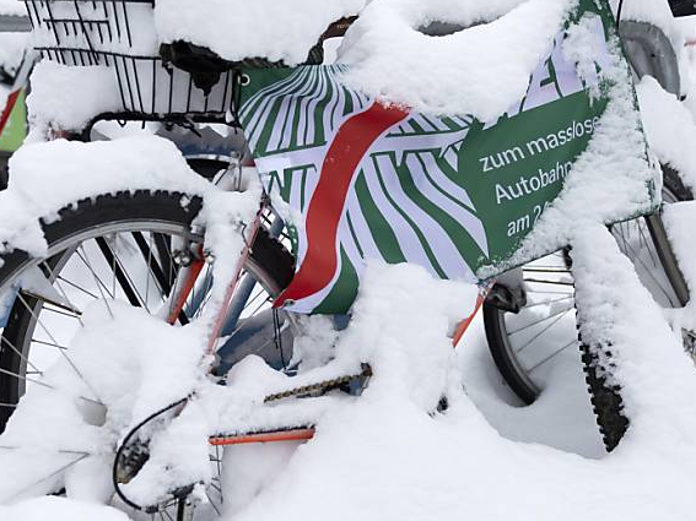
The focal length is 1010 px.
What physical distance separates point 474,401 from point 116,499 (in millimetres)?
1489

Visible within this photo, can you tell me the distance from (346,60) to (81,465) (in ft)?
3.35

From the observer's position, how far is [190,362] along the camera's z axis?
6.51 ft

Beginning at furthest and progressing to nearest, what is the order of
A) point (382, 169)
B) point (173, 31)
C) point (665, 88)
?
point (665, 88)
point (382, 169)
point (173, 31)

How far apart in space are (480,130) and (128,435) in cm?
106

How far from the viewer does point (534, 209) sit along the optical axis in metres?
2.49

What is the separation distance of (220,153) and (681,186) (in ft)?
4.67

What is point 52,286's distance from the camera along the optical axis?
2.16 m

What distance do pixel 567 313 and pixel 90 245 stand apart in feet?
5.52

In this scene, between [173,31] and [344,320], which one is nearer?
[173,31]

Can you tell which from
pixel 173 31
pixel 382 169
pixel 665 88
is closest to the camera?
pixel 173 31

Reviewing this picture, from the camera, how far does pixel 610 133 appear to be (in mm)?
2578

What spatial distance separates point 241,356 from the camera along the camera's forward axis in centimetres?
235

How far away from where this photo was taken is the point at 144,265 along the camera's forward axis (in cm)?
252

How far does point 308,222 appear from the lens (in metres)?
2.14

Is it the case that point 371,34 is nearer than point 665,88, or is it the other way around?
point 371,34

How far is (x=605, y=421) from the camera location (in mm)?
2535

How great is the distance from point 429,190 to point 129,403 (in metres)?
0.81

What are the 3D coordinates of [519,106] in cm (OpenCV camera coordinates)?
(42, -38, 242)

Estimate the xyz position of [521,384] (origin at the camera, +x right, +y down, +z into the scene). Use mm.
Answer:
(567, 406, 3277)

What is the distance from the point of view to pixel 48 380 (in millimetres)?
2107

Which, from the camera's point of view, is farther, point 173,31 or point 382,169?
point 382,169

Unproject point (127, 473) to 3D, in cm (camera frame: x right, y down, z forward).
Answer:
(-42, 41, 196)
